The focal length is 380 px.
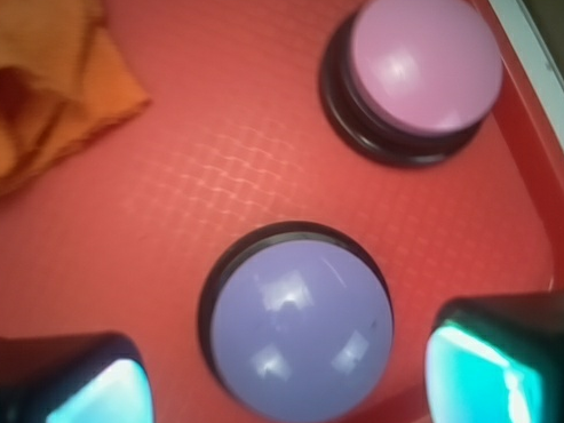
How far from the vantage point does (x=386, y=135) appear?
17.0 centimetres

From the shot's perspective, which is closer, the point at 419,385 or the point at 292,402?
the point at 292,402

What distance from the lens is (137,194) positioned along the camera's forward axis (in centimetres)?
18.2

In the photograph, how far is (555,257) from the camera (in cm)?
19.0

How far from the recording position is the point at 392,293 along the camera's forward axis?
0.18 meters

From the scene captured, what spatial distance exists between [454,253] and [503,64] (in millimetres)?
101

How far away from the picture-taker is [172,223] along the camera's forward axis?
0.18 meters

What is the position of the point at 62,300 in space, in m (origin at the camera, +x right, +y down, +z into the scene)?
(-0.103, 0.041, 0.173)

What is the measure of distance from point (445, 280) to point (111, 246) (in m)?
0.16

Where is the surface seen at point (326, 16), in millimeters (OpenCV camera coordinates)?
(24, -104, 200)

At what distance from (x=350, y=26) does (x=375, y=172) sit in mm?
69

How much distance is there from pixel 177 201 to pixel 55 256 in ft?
0.21

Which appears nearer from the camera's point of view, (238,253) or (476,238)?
(238,253)

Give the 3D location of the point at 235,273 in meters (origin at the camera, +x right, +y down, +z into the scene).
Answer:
(-0.018, 0.024, 0.148)

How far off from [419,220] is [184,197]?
117 millimetres

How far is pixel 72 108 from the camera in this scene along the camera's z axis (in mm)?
172

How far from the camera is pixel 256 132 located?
18.9cm

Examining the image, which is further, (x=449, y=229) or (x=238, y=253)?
(x=449, y=229)

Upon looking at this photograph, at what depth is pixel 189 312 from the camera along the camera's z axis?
176mm

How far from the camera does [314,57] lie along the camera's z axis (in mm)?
197

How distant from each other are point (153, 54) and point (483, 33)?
0.522 ft
